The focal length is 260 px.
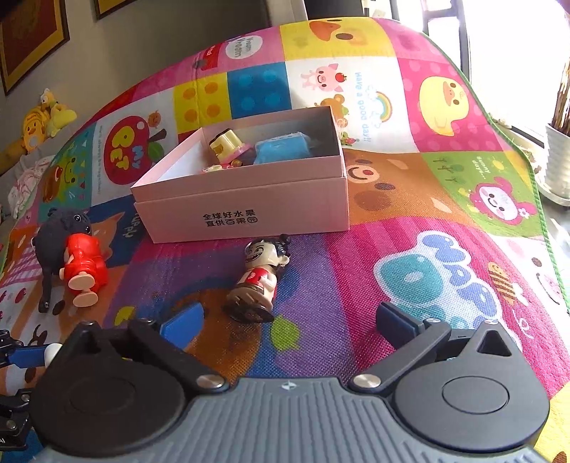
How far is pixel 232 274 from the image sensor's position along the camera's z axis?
0.677 feet

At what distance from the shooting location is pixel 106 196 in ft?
1.326

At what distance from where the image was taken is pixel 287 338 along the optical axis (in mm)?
154

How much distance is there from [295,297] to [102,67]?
150.2cm

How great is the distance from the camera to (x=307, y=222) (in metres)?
0.220

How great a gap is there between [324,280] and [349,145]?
0.934 feet

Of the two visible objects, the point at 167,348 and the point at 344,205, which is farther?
the point at 344,205

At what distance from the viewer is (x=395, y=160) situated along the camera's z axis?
14.47 inches

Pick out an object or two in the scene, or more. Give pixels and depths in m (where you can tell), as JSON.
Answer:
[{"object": "small figurine", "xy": [259, 278], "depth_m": 0.162}, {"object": "black plush", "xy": [60, 232], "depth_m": 0.222}, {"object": "colourful play mat", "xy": [445, 249], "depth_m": 0.190}, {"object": "white plant pot", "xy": [558, 160]}, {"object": "red doll", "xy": [83, 267], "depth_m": 0.190}, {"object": "pink box", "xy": [249, 206], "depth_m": 0.215}]

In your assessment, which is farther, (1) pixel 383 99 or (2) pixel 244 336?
(1) pixel 383 99

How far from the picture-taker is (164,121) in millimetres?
396

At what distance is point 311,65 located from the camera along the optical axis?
374 millimetres

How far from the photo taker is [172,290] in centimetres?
20.3

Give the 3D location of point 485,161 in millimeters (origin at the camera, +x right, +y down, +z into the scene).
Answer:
(340, -136, 352)

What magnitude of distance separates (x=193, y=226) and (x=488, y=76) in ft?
8.867

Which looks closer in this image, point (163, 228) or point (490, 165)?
point (163, 228)

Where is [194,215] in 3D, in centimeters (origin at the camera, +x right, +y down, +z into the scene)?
(-8.3, -2.2, 22.6)

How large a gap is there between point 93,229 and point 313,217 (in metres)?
0.335
